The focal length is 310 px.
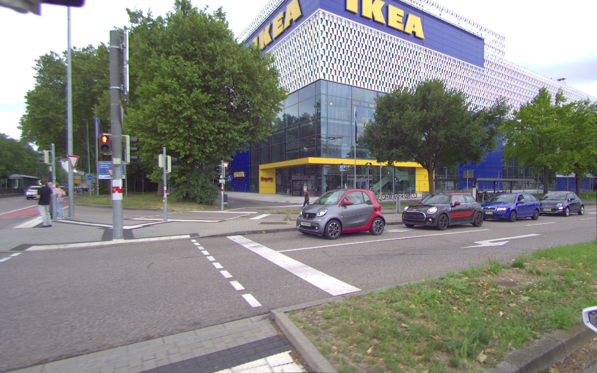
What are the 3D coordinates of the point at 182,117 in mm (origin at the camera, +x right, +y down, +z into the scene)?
(-8671, -4966, 22345)

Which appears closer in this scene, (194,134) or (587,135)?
(194,134)

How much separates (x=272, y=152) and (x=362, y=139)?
166 ft

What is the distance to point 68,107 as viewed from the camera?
1601 centimetres

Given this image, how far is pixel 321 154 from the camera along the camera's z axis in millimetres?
41113

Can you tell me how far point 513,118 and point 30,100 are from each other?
59793mm

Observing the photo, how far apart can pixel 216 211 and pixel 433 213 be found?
1400 centimetres

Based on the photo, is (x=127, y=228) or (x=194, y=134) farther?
(x=194, y=134)

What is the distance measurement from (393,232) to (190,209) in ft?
52.4

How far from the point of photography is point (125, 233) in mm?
10355

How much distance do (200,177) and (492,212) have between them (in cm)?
2086

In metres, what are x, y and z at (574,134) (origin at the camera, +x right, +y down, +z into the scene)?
(34.27, -6.52, 38.38)

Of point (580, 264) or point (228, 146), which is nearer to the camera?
point (580, 264)

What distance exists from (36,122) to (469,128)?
48759 mm

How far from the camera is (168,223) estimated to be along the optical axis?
44.2ft

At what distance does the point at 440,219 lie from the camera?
11.8 metres

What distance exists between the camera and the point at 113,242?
888 cm

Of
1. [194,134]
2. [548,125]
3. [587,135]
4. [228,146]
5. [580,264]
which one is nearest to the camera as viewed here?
[580,264]

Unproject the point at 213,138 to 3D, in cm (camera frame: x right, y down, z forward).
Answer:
(-708, -392, 2482)

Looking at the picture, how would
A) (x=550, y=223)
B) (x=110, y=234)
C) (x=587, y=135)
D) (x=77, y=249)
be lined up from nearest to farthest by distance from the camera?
1. (x=77, y=249)
2. (x=110, y=234)
3. (x=550, y=223)
4. (x=587, y=135)

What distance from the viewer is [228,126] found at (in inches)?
1049

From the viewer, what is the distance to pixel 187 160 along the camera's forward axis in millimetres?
25861

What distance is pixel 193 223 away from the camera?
44.5 ft
